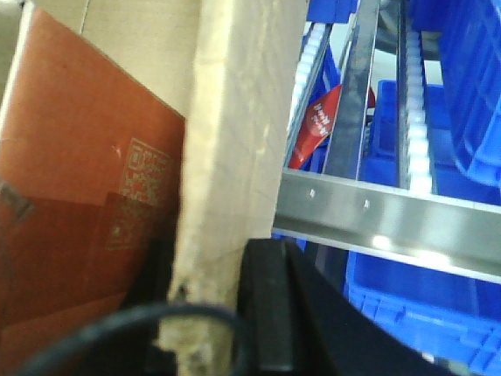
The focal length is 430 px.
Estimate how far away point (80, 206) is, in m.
0.107
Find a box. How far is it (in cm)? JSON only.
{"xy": [70, 156], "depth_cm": 9.9}
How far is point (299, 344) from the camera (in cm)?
7.9
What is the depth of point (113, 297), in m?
0.127
